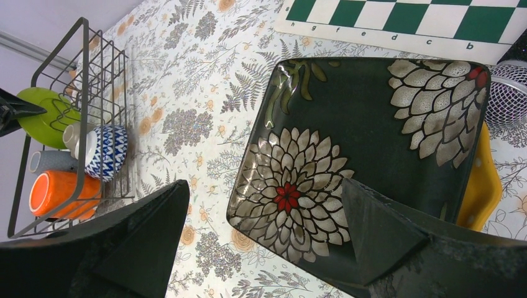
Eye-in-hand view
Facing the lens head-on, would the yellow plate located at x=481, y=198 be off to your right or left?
Left.
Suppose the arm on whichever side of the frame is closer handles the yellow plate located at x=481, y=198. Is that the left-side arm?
No.
